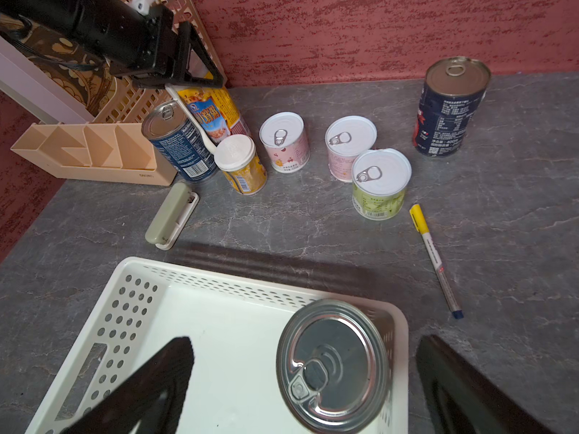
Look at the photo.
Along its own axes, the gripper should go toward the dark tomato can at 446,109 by 18.6 cm to the right and 5.9 cm up.
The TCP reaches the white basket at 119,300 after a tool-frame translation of 22.6 cm to the left, 13.7 cm down and 15.9 cm forward.
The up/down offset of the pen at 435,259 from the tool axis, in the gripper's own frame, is 9.7 cm down.
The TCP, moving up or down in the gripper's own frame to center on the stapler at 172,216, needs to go 9.3 cm down.
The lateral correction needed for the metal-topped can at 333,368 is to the right.
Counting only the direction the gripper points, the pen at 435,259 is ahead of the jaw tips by 18.7 cm.
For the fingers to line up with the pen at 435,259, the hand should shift 16.7 cm to the right.
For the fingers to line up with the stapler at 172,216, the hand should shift 21.1 cm to the left.
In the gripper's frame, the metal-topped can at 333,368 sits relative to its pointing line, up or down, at 9.5 cm down.
